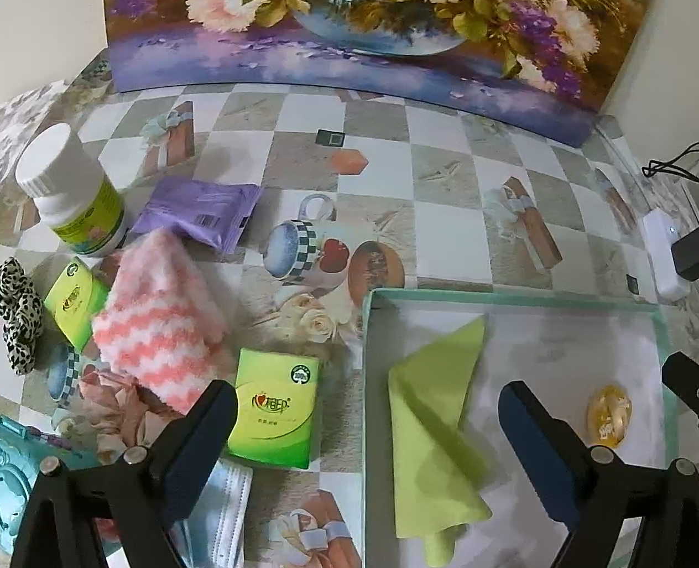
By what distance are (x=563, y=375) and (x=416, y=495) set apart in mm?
149

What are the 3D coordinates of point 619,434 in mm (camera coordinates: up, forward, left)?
(-120, 186, -214)

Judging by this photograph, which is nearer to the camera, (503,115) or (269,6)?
(269,6)

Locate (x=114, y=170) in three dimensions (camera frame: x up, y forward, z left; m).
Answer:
(0.108, 0.253, 0.224)

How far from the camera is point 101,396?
0.534 feet

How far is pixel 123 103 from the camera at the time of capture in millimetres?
292

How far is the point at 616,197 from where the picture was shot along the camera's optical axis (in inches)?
12.54

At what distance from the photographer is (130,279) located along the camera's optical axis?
0.597ft

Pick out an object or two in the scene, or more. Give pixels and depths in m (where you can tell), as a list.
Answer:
- purple pouch (199, 212): 0.218 m
- leopard scrunchie (19, 314)
- checkered tablecloth (423, 187): 0.274 m
- face mask (221, 514): 0.148 m
- green cloth (437, 425): 0.184 m
- tray (661, 351)

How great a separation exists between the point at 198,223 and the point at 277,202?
0.218 feet

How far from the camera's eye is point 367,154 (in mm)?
282

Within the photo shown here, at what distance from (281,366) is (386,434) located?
0.250ft

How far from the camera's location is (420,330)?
8.70 inches

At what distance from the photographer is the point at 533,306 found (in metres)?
0.228

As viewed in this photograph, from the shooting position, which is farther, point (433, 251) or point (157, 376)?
point (433, 251)

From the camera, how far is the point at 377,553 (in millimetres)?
162

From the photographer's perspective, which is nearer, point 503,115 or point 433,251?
point 433,251

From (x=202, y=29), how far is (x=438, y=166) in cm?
28.6
